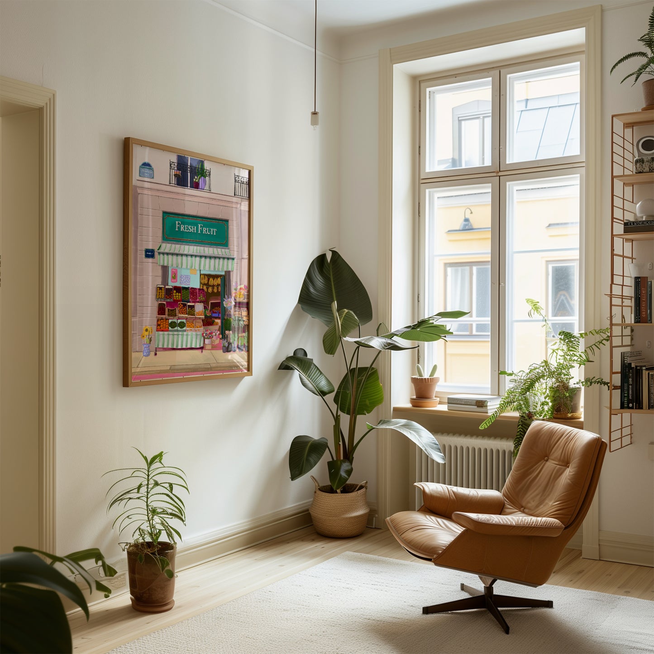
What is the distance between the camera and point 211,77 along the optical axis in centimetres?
373

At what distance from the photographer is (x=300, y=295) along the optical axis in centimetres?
429

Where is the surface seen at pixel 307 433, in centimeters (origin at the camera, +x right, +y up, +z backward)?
(-12, -69, -447)

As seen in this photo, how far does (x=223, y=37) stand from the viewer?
12.5ft

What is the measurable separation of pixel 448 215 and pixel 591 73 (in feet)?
4.15

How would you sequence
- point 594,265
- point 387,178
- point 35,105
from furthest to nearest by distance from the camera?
1. point 387,178
2. point 594,265
3. point 35,105

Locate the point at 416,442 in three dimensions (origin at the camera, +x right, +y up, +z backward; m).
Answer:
(0.50, -0.65, -3.85)

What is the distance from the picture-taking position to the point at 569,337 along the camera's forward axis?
3.86 metres

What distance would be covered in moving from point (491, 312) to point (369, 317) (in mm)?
823

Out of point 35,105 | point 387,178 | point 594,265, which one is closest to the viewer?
point 35,105

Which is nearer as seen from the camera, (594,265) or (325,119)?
(594,265)

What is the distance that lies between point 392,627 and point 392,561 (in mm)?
891

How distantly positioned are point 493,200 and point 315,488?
2210 millimetres

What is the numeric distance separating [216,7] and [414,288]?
2.18m

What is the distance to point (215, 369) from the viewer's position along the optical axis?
12.2 feet

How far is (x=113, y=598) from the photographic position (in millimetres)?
3164

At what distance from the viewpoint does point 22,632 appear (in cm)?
101

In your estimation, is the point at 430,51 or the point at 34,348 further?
the point at 430,51

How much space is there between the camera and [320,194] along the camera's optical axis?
460 cm

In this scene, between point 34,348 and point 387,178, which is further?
point 387,178

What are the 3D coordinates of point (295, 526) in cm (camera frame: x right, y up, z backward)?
(-20, -127, -436)

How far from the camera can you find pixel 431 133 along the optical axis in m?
4.79

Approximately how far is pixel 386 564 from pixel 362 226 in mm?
2178
